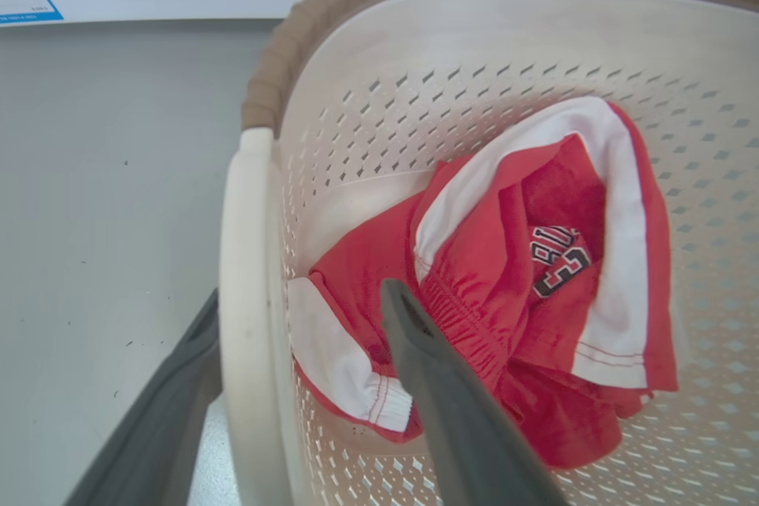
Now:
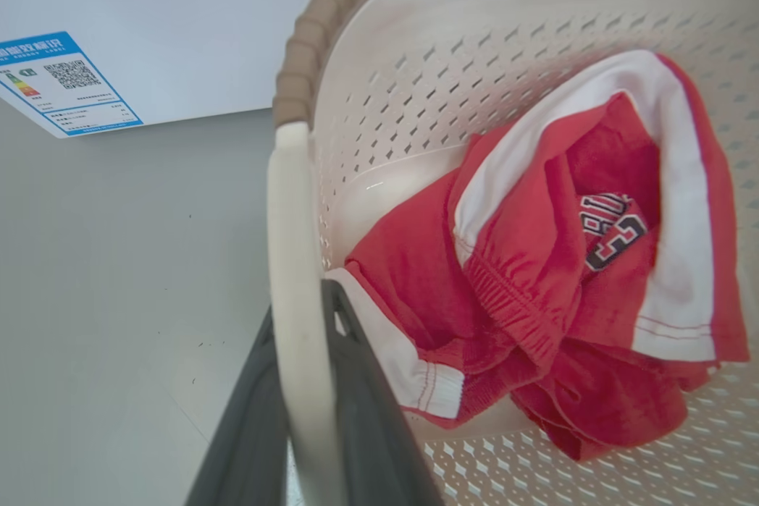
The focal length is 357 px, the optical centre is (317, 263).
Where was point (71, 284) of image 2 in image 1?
[87, 283]
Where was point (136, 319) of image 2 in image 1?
[148, 321]
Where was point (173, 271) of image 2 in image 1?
[188, 278]
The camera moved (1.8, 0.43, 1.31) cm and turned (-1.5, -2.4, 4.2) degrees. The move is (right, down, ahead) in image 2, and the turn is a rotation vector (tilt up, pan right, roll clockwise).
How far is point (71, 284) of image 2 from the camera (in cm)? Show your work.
Same point in image 1: (87, 283)
Lens distortion: small
Without the rotation = (87, 283) rotated by (1.5, 2.4, -4.2) degrees = (110, 289)
Shift in x = 110 - 71 = 39 px
Pixels from centre = 110 - 317 = -207 px
Depth = (focal length * move right - pixels from centre * move ahead) / shift = (357 * 1.8 - (-207) * 1.31) / 39 = (642.6 - (-271.17)) / 39 = 913.77 / 39 = 23.4 cm
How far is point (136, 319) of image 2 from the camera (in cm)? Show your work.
Same point in image 1: (148, 321)
Lens distortion: small
Without the rotation = (148, 321) rotated by (1.5, 2.4, -4.2) degrees = (171, 322)
Shift in x = 171 - 136 = 35 px
Pixels from centre = 171 - 317 = -146 px
Depth = (focal length * move right - pixels from centre * move ahead) / shift = (357 * 1.8 - (-146) * 1.31) / 35 = (642.6 - (-191.26)) / 35 = 833.86 / 35 = 23.8 cm
